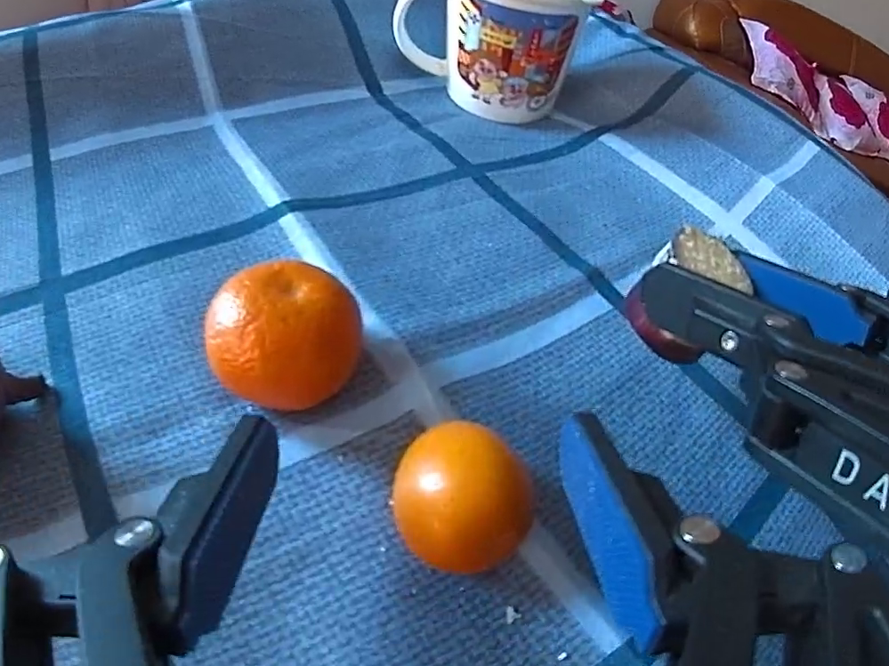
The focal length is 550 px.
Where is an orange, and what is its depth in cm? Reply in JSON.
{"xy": [283, 324], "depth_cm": 14.3}
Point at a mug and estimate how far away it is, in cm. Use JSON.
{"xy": [521, 7], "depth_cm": 26.7}
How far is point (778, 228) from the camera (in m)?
0.249
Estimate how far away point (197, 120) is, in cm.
28.1
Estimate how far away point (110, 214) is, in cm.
21.5
